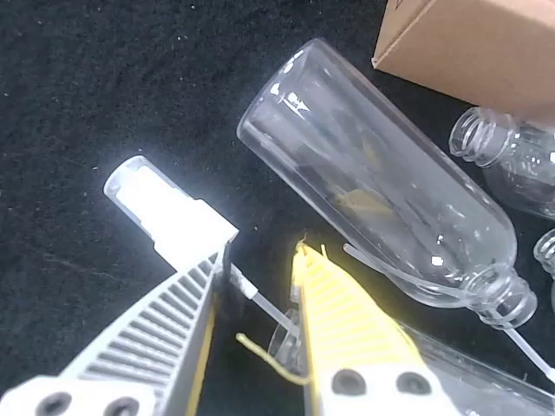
I'm curious how wide the bottle is. Report lengths in m. 0.05 metres
Looking at this picture, how long is the bottle? Report lengths in m. 0.11 metres
What's the depth of the bottle in this frame? Report lengths in m. 0.12 metres
